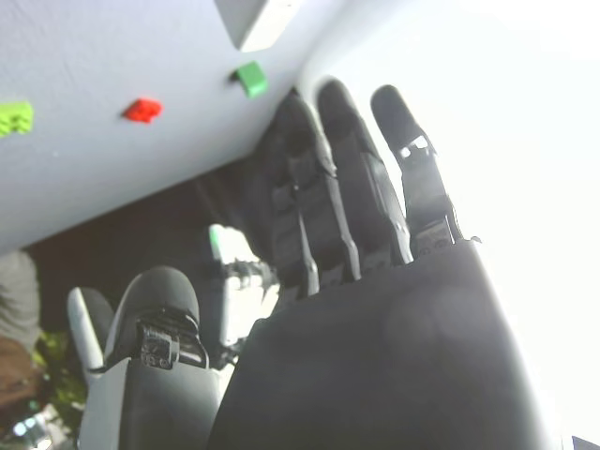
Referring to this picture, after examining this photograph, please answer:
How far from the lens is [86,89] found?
27.4 cm

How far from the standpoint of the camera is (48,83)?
243 mm

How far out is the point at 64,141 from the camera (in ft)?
1.063

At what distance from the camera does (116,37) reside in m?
0.241

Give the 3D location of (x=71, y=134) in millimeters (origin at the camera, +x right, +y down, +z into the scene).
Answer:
(-279, -105, 321)

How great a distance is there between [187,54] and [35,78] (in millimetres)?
139

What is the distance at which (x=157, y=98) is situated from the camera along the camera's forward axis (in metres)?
0.350

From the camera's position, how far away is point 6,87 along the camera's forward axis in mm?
222

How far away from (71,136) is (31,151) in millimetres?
42

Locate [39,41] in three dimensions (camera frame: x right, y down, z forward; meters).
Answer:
(-0.208, -0.138, 0.205)

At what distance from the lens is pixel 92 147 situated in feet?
1.193

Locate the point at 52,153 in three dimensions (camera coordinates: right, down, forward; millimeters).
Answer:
(-311, -87, 330)

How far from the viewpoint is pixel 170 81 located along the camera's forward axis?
33.5 centimetres

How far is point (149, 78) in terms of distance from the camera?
31.0cm
